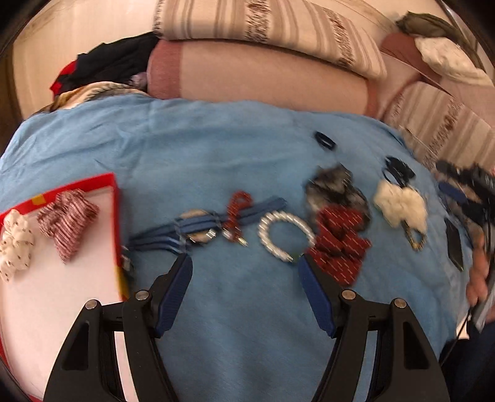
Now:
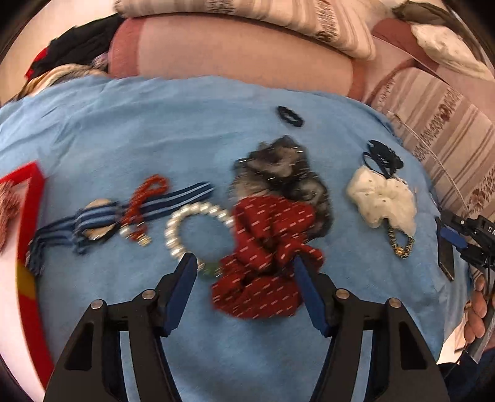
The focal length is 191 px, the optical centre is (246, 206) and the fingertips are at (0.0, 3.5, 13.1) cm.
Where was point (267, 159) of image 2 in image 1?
[327, 179]
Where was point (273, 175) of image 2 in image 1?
[332, 191]
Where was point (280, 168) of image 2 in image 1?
[337, 186]
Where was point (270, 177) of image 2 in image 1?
[331, 193]
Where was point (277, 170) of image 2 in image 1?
[335, 187]
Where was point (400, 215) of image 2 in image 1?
[414, 217]
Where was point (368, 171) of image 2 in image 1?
[387, 182]
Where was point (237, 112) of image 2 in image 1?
[285, 138]
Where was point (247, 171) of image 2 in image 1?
[315, 189]
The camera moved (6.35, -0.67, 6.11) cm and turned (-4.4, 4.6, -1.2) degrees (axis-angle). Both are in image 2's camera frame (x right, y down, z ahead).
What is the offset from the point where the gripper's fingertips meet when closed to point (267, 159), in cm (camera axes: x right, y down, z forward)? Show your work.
Same point in image 1: (327, 179)
Lens distortion: too large to triangulate
Estimated depth ~ 15.2 cm
Right of the camera ~ 1.7 cm
Down from the camera ~ -3.9 cm
Offset = (right, down, depth) - fingertips = (1.7, -3.9, 15.2) - (0.0, 3.5, 13.1) = (1.7, -7.4, 2.1) cm
Between the fingers? no
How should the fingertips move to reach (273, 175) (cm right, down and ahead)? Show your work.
Same point in image 1: (332, 191)
Lens distortion: too large to triangulate
Estimated depth ~ 15.3 cm
Right of the camera = (x - centre x) * depth / focal length = (273 - 246) * 15.3 / 191 = 2.2 cm
Down from the camera = (y - centre y) * depth / focal length = (175 - 206) * 15.3 / 191 = -2.5 cm
Offset = (right, down, depth) - fingertips = (2.2, -2.5, 15.3) - (0.0, 3.5, 13.1) = (2.2, -6.0, 2.2) cm
Between the fingers? no
